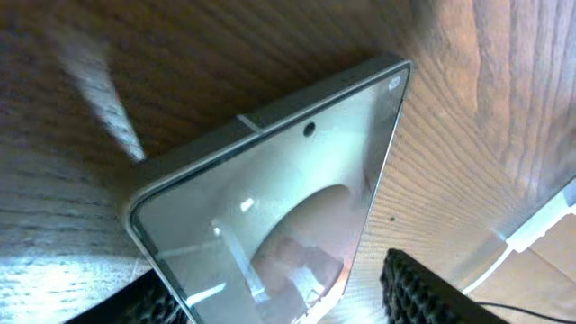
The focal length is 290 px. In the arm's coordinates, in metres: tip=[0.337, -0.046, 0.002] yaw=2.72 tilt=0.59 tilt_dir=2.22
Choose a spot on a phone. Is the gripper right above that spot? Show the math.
Phone: at (245, 207)
Spot straight below the gripper: (279, 252)
Gap right in the picture ≈ -0.009 m
Gap up in the picture ≈ 0.030 m
Picture right, in the arm's axes = (cos(yaw), sin(yaw)) = (cos(2.72), sin(2.72)) = (-0.912, 0.409)
Picture up, in the arm's axes = (-sin(yaw), cos(yaw)) = (-0.409, -0.912)
Move = gap right · picture right + gap up · picture up = -0.009 · (-0.912, 0.409) + 0.030 · (-0.409, -0.912) = (-0.004, -0.031) m
Goal = tip + move = (0.337, -0.046) + (-0.004, -0.031) = (0.333, -0.077) m
Distance to move = √((-0.004)² + (-0.031)²) = 0.031 m
Lined up (within 0.02 m)? 0.031 ≥ 0.02, so no
